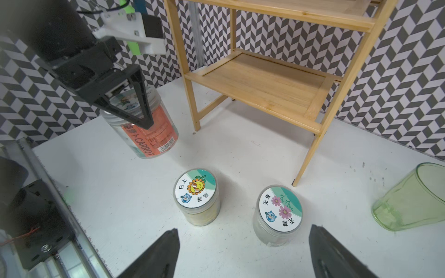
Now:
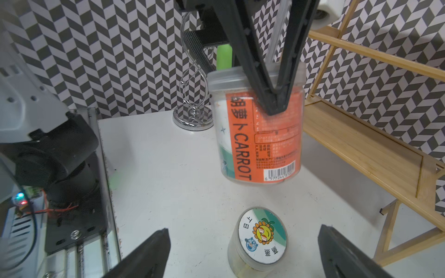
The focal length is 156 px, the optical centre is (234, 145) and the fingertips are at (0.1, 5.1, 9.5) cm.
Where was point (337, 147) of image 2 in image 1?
[244, 96]
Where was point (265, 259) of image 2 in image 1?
[197, 204]
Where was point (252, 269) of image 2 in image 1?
[192, 214]
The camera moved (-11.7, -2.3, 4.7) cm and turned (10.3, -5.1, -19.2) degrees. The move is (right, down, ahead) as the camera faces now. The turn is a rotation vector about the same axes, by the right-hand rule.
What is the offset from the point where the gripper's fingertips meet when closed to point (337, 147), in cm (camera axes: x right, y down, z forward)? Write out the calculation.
Same point in image 1: (244, 96)
Lens distortion: small
Without the rotation = (244, 96) rotated by (-10.3, 5.1, 19.2) degrees = (268, 133)
Disparity in x = 268 - 337 = -69 px
Pixels from centre = 268 - 234 = 34 px
Depth = (focal length · move right - pixels from centre · move ahead) / disparity = (156 · (-11.7) - 34 · 4.7) / (-69) = (-1825.2 - 159.8) / (-69) = -1985 / (-69) = 28.8 cm
Right of the camera = (x - centre x) · depth / focal length = (337 - 234) · 28.8 / 156 = 19.0 cm
Down from the camera = (y - centre y) · depth / focal length = (147 - 145) · 28.8 / 156 = 0.4 cm
From the fingertips = (right, down, depth) - fingertips = (19.0, 0.4, 28.8) - (0.1, 5.1, 9.5) = (18.9, -4.7, 19.3) cm
Between the fingers? no
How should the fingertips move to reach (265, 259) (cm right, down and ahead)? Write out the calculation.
Same point in image 1: (197, 204)
Lens distortion: small
Without the rotation = (197, 204) rotated by (-10.3, 5.1, 19.2) degrees = (186, 222)
Disparity in x = 186 - 265 = -79 px
Pixels from centre = 186 - 234 = -48 px
Depth = (focal length · move right - pixels from centre · move ahead) / disparity = (156 · (-11.7) - (-48) · 4.7) / (-79) = (-1825.2 - (-225.6)) / (-79) = -1599.6 / (-79) = 20.2 cm
Right of the camera ≈ 3.9 cm
Down from the camera ≈ 13.8 cm
From the fingertips = (right, down, depth) - fingertips = (3.9, 13.8, 20.2) - (0.1, 5.1, 9.5) = (3.8, 8.7, 10.7) cm
Between the fingers? no
